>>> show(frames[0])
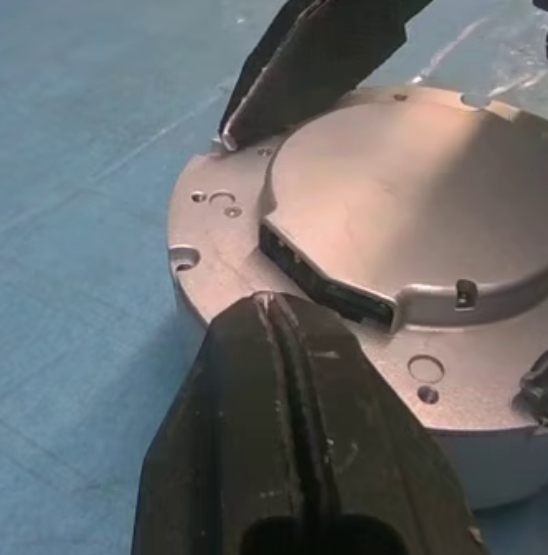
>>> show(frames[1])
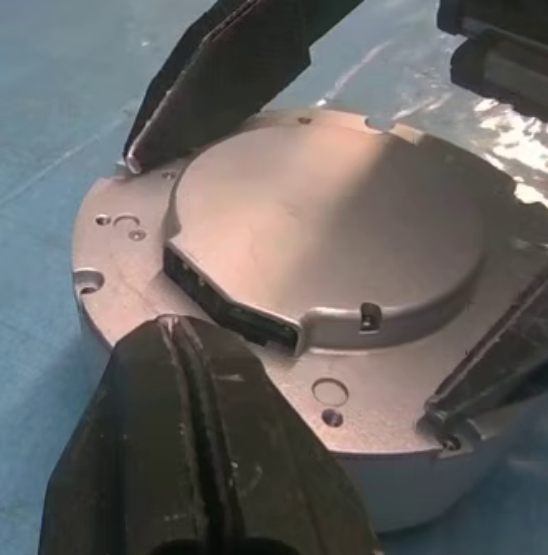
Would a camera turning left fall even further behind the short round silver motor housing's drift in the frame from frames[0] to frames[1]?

no

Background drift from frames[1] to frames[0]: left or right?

right

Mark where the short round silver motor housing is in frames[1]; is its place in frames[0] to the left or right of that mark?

right

